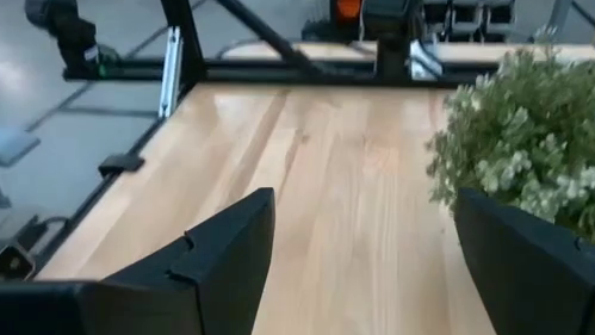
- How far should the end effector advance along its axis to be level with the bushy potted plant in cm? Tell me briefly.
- 13.3 centimetres forward.
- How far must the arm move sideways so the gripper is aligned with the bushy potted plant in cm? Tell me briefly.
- Close to 13.6 centimetres to the right.
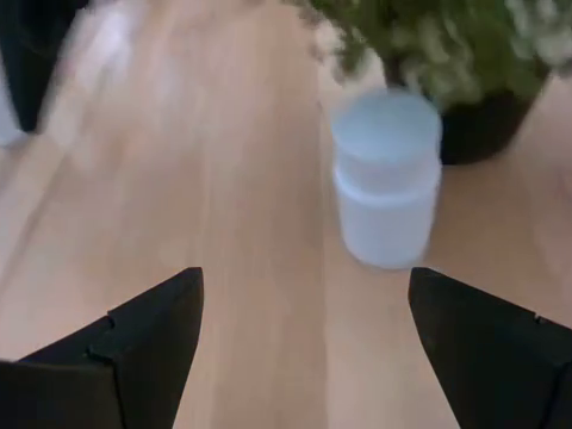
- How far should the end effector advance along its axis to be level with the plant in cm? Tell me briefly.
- 4.0 centimetres forward.
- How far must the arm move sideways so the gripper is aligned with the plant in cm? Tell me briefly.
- Close to 6.8 centimetres to the right.
